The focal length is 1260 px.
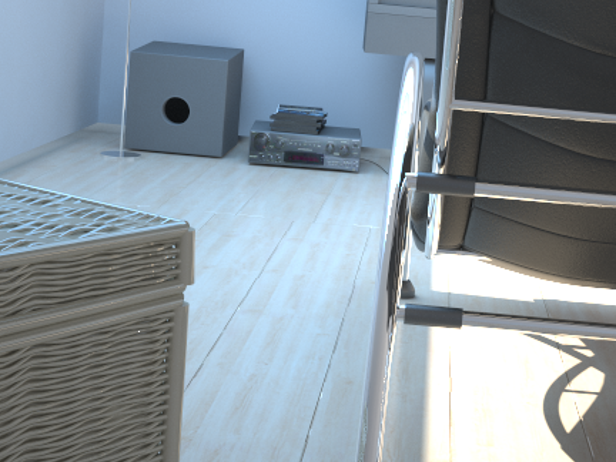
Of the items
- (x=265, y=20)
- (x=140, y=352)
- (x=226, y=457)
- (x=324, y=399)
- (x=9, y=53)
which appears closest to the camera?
(x=140, y=352)

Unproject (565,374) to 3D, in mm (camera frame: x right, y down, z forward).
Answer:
(548, 306, 2682)

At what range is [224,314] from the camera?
297 cm

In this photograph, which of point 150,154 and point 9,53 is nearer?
point 9,53

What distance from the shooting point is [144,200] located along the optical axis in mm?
4254

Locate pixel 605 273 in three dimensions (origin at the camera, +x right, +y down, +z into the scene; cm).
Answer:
(50, 7, 212)

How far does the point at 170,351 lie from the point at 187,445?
74 cm

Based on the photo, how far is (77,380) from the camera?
4.46 ft

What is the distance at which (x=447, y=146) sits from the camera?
1860mm

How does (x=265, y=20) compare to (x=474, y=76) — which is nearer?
(x=474, y=76)

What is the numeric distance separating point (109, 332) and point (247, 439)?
0.88 m

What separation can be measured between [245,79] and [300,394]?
11.0ft

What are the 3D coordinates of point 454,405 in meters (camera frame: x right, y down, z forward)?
(0.28, 0.33, 2.45)

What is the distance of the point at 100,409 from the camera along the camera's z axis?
1.40m

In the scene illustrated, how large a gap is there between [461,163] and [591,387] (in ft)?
2.67

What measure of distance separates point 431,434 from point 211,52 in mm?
3326

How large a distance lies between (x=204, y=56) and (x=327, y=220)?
136cm

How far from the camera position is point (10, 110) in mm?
4578

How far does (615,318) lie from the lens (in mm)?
3161

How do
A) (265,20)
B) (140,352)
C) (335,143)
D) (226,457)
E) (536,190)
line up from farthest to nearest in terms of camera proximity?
1. (265,20)
2. (335,143)
3. (226,457)
4. (536,190)
5. (140,352)

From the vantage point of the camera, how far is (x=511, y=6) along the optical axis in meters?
1.76

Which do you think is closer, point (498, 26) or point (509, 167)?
point (498, 26)

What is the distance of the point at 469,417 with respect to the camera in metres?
2.39
